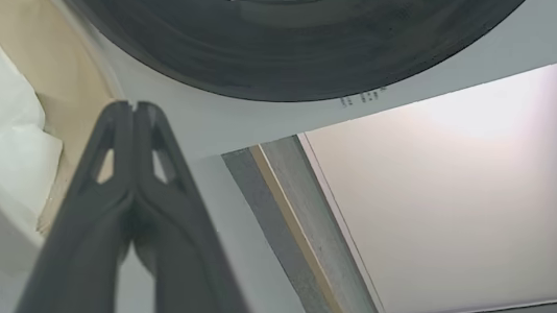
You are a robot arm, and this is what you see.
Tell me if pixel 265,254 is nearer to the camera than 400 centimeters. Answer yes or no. yes
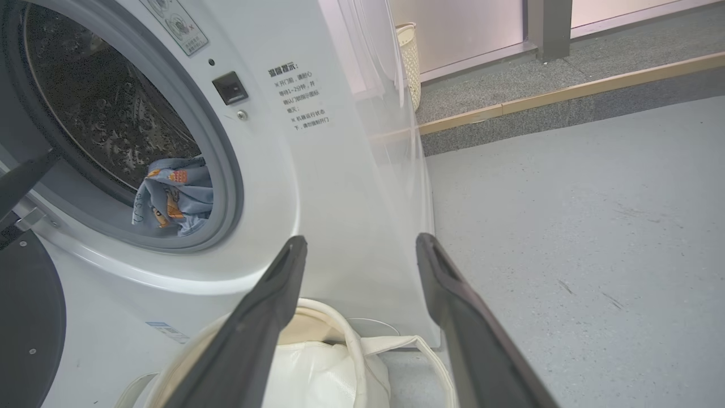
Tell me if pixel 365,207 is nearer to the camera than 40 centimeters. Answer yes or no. yes
